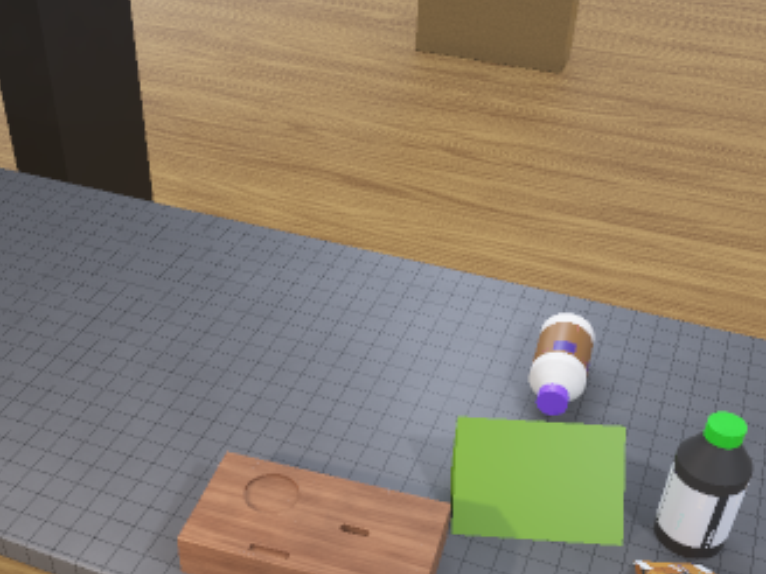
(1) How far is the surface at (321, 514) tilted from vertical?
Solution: about 90°
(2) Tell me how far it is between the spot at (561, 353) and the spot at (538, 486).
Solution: about 16.9 cm
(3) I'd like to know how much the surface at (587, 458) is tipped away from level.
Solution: about 42°
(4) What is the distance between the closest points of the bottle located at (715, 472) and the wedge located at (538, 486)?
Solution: about 3.0 cm
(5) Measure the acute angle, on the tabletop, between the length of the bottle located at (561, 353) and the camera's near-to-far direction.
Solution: about 14°
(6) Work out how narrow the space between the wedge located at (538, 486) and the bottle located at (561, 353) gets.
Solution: about 7.2 cm
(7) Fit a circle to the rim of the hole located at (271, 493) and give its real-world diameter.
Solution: about 4.9 cm
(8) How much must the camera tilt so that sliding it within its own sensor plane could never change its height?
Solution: about 56°
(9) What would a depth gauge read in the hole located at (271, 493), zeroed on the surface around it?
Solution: about 0.4 cm
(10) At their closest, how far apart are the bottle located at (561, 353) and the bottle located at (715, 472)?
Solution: about 13.2 cm
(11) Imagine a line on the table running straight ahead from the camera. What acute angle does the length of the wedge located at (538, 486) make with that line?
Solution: about 89°
